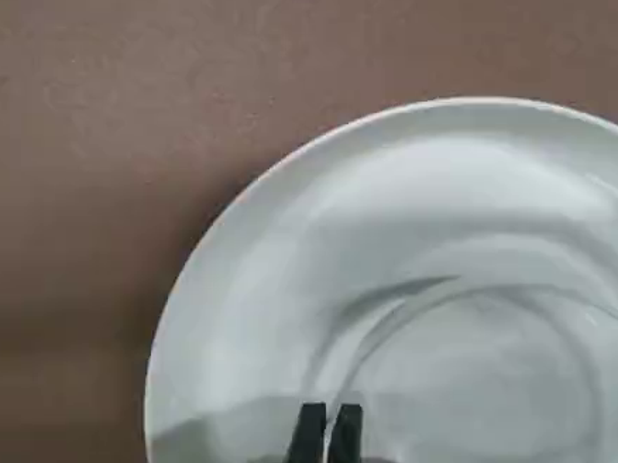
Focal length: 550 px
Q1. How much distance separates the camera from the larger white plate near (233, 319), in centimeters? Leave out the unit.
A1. 16.6

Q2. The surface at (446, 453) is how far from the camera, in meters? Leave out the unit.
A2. 0.169

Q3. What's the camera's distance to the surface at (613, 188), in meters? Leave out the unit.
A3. 0.152

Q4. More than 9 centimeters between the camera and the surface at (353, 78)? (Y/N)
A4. Y.

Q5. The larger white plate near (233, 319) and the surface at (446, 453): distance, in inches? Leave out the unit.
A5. 3.1

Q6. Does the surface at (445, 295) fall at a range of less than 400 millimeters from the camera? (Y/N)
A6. Y.

